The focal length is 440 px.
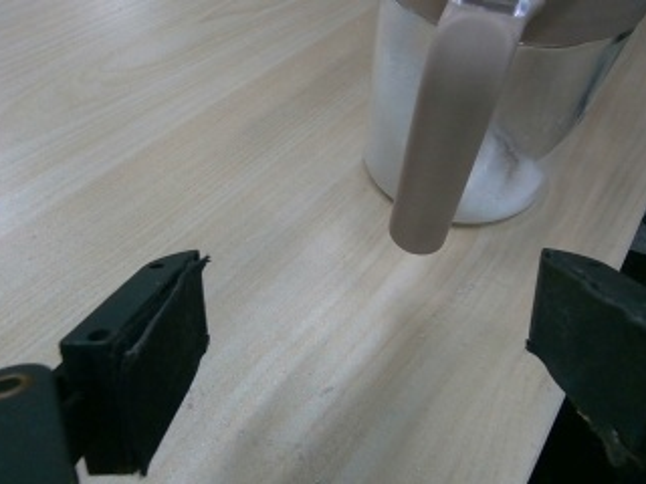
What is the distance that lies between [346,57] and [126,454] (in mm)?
235

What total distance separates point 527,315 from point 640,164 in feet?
0.36

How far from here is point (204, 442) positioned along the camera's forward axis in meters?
0.13

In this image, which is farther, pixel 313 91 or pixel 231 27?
pixel 231 27

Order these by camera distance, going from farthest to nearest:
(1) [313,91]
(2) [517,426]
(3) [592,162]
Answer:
1. (1) [313,91]
2. (3) [592,162]
3. (2) [517,426]

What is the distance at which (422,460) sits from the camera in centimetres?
12.3

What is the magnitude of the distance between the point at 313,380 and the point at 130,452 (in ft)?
0.25

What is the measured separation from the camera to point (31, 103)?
8.64 inches

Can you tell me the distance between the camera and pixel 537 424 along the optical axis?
0.13 m

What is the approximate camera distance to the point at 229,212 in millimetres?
179

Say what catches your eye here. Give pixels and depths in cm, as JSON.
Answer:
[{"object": "brownish strip", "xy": [443, 130], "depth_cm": 10.5}, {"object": "jar", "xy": [513, 111], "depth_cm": 13.1}]

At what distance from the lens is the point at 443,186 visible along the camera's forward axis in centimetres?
11.7

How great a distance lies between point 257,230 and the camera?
0.569 feet

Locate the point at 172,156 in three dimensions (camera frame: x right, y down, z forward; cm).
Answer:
(-6.7, -3.9, 19.8)

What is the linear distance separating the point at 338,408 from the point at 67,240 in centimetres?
11.9

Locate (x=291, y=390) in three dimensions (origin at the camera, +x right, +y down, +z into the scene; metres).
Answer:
(-0.010, 0.046, 0.136)

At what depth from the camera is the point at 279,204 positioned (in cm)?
18.2
